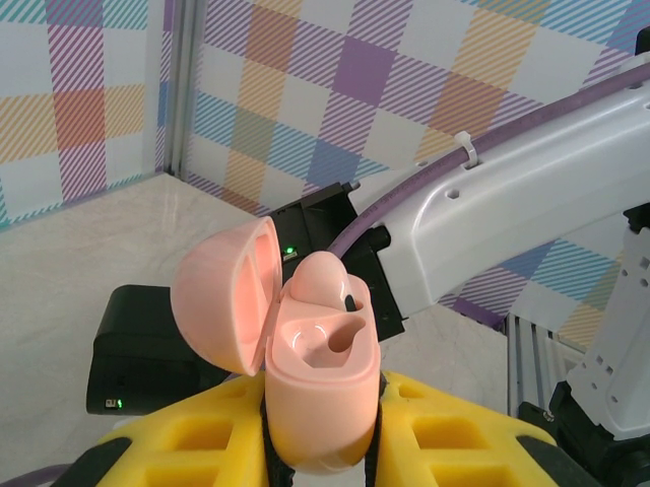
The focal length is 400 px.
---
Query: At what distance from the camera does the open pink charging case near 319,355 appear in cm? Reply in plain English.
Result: Along the camera's viewing axis, the open pink charging case near 319,355 is 7.7 cm out.
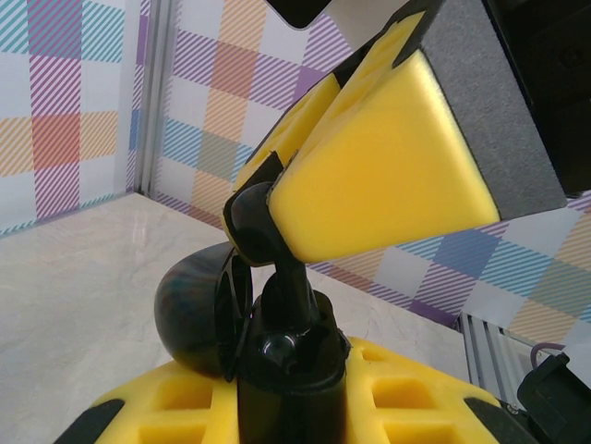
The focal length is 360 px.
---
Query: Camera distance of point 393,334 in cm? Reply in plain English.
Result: The distance between the lens and point 393,334 is 58.0 cm.
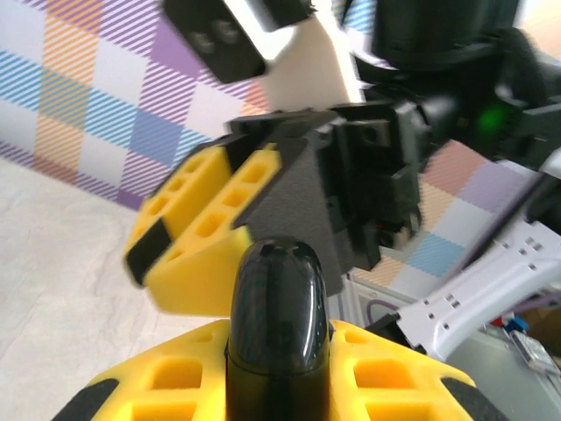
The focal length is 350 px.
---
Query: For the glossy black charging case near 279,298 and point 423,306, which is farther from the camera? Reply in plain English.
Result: As for the glossy black charging case near 279,298 and point 423,306, the farther away is point 423,306.
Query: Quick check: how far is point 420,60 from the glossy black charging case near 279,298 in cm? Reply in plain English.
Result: The segment joining point 420,60 and the glossy black charging case near 279,298 has a length of 15.0 cm.
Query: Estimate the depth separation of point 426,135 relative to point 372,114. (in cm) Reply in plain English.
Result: In this image, point 426,135 is behind point 372,114 by roughly 4.9 cm.
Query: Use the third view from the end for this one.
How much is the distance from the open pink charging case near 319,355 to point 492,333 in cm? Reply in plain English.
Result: As the crow flies, the open pink charging case near 319,355 to point 492,333 is 65.4 cm.
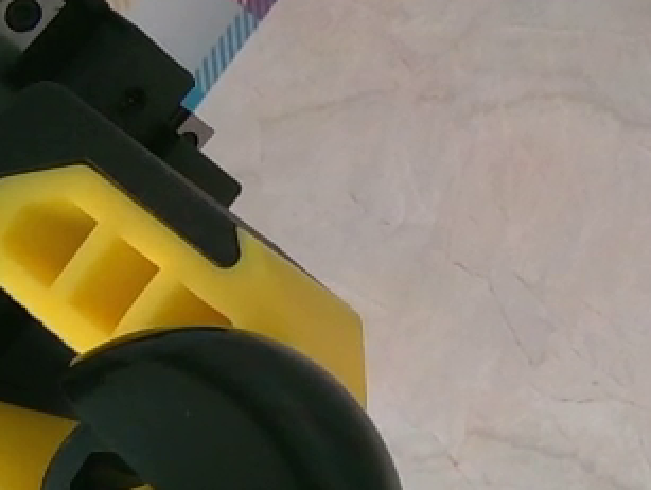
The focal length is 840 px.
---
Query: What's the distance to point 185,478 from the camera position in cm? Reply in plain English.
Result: By my estimate, point 185,478 is 8.7 cm from the camera.
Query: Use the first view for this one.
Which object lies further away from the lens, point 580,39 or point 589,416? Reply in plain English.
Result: Between point 580,39 and point 589,416, the object deeper in the scene is point 580,39.
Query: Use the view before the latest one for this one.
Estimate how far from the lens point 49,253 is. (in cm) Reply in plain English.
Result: Along the camera's viewing axis, point 49,253 is 48.2 cm out.
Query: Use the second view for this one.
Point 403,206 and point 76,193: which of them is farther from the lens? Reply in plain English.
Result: Looking at point 403,206 and point 76,193, the one further back is point 76,193.
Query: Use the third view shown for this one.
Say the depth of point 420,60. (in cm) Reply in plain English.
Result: The range from the camera to point 420,60 is 16.4 cm.
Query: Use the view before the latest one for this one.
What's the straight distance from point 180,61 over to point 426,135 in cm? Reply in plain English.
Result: In the real scene, point 180,61 and point 426,135 are separated by 52.3 cm, point to point.
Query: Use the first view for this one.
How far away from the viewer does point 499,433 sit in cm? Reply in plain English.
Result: The picture puts point 499,433 at a depth of 6.7 cm.
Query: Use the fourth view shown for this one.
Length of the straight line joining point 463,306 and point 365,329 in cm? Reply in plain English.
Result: The segment joining point 463,306 and point 365,329 has a length of 7.2 cm.
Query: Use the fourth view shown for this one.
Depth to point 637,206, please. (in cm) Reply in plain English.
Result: The picture puts point 637,206 at a depth of 41.9 cm.
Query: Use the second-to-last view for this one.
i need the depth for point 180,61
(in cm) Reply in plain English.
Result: By my estimate, point 180,61 is 58.5 cm from the camera.
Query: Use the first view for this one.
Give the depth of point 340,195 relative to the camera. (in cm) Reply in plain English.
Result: The z-distance from the camera to point 340,195 is 20.3 cm.
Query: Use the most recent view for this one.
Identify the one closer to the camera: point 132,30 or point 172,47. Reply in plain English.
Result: Between point 172,47 and point 132,30, the nearer to the camera turns out to be point 132,30.
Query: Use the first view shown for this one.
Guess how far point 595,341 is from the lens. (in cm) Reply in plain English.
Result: The distance from the camera to point 595,341 comes out to 33.5 cm.
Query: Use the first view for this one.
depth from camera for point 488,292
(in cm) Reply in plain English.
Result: By my estimate, point 488,292 is 72.2 cm from the camera.
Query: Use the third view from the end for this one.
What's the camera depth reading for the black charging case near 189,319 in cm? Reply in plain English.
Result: The black charging case near 189,319 sits 5.9 cm from the camera.
